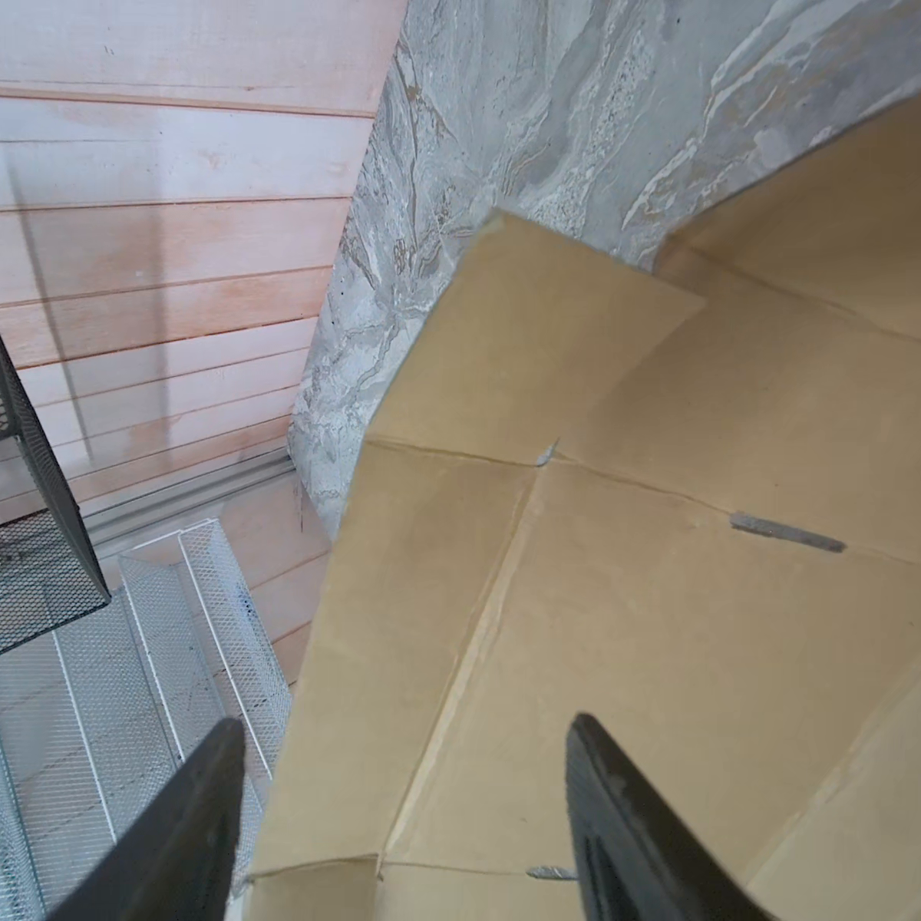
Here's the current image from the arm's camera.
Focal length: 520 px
Distance from the end of the fingers to the cardboard at [866, 711], please.
Answer:
The fingertips are 8.4 in from the cardboard at [866, 711].
